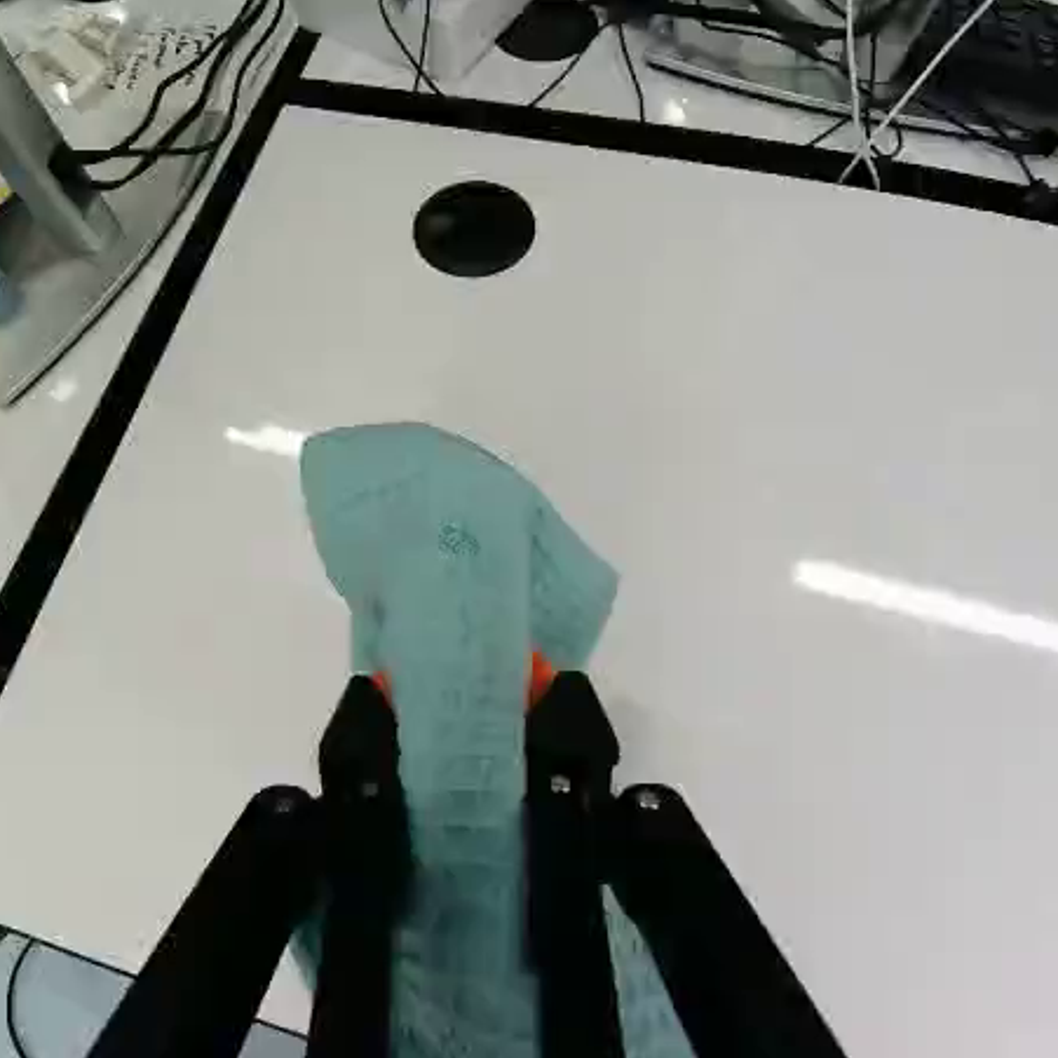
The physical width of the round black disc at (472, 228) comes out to 0.088 m.
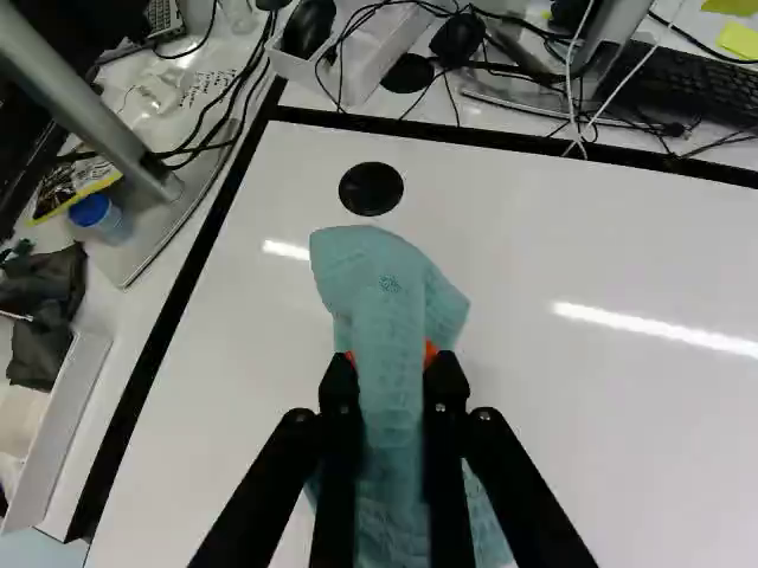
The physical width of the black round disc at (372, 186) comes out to 0.088 m.
